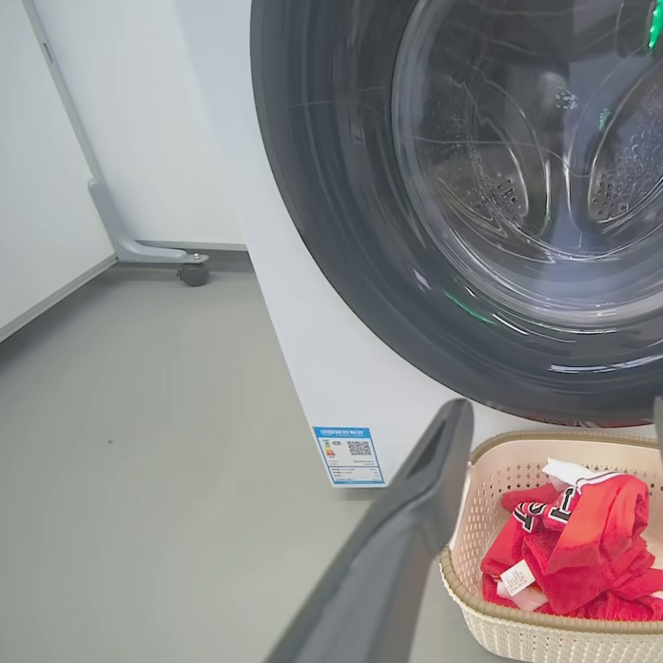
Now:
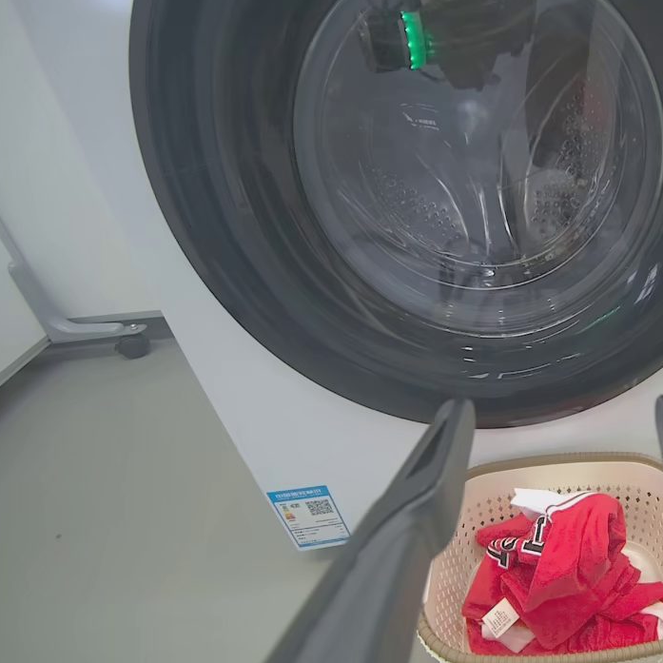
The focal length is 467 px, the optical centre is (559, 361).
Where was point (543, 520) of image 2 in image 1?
[572, 491]
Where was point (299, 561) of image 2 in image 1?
[332, 498]
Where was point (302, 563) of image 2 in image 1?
[334, 500]
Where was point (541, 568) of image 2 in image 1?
[565, 535]
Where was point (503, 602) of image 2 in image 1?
[522, 563]
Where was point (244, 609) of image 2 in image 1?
[278, 533]
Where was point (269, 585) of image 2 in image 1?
[303, 514]
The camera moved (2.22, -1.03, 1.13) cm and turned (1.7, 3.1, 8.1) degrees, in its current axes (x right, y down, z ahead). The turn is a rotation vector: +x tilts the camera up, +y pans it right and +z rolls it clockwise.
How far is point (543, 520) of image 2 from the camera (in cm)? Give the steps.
In image 1: (572, 491)
Lens distortion: small
With the camera's turn undone = (572, 491) rotated by (-1.7, -3.1, -8.1) degrees = (566, 504)
Disparity in x = 566 - 543 = 23 px
Pixels from centre = 566 - 559 = 7 px
Depth = (focal length × move right - pixels from centre × move ahead) / disparity = (467 × 2.22 - 7 × 1.13) / 23 = (1036.74 - 7.91) / 23 = 1028.83 / 23 = 44.7 cm
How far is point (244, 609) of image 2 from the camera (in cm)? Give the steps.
In image 1: (278, 533)
Lens distortion: too large to triangulate
Depth by eye ≈ 47.2 cm
